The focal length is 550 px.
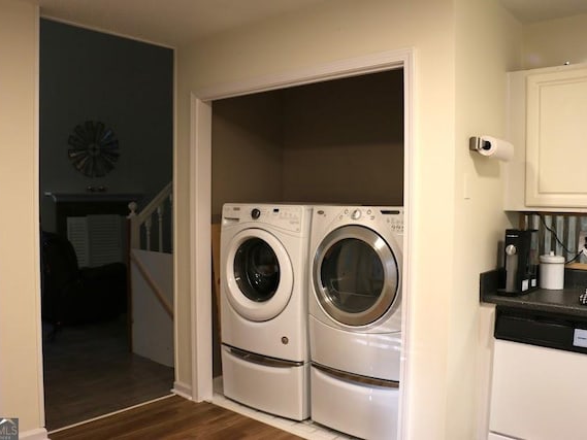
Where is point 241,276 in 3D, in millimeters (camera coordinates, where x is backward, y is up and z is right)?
(-3558, -370, -336)

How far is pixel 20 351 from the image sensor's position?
2859 millimetres

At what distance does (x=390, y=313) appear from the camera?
2.84 meters

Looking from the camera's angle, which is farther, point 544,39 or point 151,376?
point 151,376

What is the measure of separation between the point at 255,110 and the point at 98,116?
3.49 meters

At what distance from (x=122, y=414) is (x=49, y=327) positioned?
8.88ft

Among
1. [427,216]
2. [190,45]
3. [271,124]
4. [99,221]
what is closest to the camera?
[427,216]

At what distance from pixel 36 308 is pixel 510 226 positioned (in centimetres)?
264

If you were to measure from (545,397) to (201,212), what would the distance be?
2210mm

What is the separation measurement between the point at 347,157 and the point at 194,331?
5.36 feet

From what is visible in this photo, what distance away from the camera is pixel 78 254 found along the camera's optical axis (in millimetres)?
6524

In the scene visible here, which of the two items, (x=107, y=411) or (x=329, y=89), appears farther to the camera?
(x=329, y=89)

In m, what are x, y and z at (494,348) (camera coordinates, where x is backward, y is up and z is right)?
(-2.71, -0.63, 0.99)

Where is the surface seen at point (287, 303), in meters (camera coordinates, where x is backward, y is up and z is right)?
(-3.24, -0.50, -0.04)

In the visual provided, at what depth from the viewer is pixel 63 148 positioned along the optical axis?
6.54 metres

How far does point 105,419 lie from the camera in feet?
10.8

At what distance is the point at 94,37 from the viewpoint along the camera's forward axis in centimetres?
670

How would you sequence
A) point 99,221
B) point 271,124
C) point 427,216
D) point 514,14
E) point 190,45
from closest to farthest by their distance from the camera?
point 427,216
point 514,14
point 190,45
point 271,124
point 99,221

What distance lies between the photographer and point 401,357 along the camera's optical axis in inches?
102

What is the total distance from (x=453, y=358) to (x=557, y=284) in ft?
2.68

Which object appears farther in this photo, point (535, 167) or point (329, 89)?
point (329, 89)

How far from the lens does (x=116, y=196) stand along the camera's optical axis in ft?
22.6

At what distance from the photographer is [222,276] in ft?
11.7
